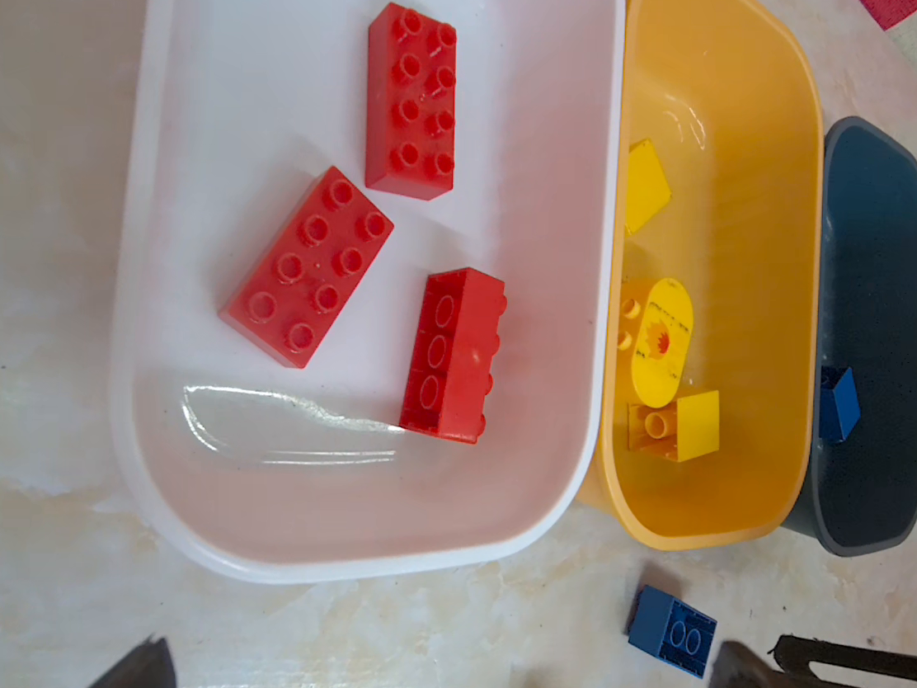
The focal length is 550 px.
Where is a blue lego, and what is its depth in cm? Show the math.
Pixel: (838, 402)
Endpoints: (839, 368), (839, 442)
Apparent span = 442 - 368 = 74 px
Actual span: about 4.9 cm
Distance from the camera = focal length * actual span / apparent span = 550 * 4.9 / 74 = 36.4 cm
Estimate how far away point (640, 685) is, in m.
0.326
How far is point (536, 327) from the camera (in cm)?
23.7
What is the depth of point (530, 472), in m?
0.218
